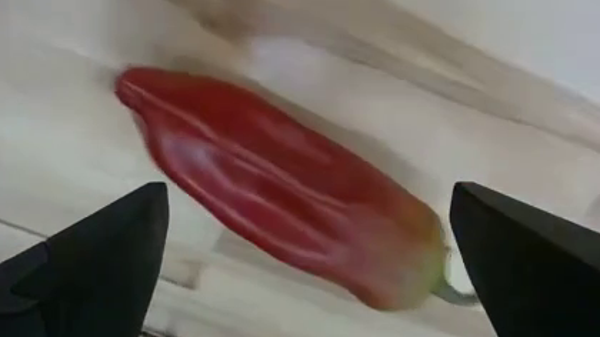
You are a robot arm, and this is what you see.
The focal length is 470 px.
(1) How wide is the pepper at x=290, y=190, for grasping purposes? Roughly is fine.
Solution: 4 cm
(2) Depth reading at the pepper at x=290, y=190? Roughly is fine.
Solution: 15 cm
